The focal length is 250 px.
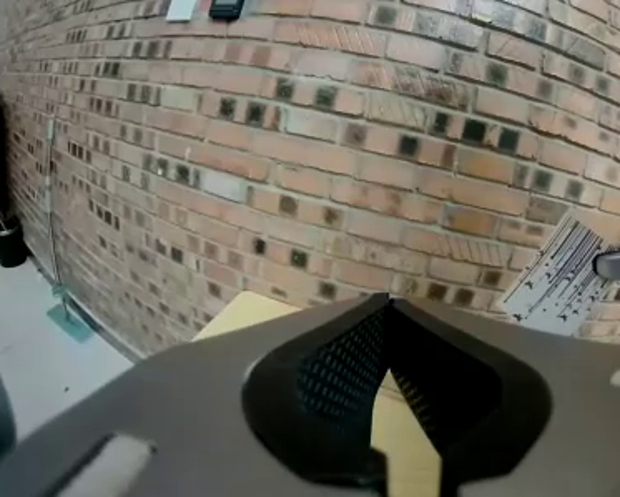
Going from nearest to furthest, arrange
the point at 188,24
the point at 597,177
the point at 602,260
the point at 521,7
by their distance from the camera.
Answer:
the point at 602,260 → the point at 521,7 → the point at 597,177 → the point at 188,24

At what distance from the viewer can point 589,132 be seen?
0.872ft

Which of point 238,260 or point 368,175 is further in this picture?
point 238,260

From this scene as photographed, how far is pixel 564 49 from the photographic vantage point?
8.49 inches

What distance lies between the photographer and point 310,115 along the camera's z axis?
464mm

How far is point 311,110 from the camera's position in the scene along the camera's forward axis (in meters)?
0.46

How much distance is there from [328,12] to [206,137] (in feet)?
1.29

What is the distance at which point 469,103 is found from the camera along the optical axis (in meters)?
0.34

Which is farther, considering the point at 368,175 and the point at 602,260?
the point at 368,175

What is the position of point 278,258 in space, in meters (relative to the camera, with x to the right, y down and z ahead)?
(-0.075, 0.024, 0.631)

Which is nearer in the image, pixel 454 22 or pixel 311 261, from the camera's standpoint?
pixel 454 22

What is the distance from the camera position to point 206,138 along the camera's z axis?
57.2 cm

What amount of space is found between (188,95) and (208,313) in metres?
0.61

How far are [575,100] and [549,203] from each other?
0.763 feet

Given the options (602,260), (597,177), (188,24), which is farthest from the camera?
(188,24)

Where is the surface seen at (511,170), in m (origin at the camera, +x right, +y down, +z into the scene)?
(0.387, -0.137, 0.367)

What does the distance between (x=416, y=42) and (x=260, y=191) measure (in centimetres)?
46.0

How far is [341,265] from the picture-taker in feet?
1.90

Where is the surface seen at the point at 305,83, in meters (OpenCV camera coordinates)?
(-0.026, -0.323, 0.440)

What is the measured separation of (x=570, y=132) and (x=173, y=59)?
958 millimetres

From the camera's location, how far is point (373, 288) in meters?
0.58

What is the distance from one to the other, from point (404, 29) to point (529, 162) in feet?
1.22

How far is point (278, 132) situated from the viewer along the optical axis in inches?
19.77
